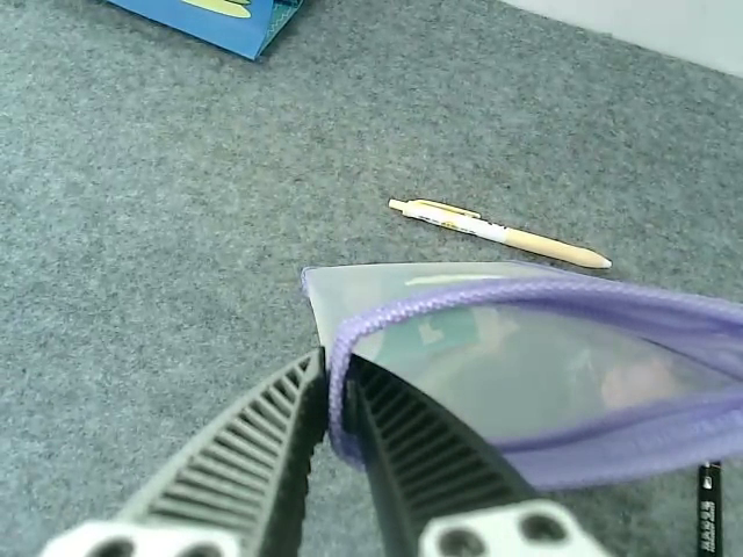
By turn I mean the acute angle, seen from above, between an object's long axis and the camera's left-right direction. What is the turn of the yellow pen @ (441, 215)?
16°
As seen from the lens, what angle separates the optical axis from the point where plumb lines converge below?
25°
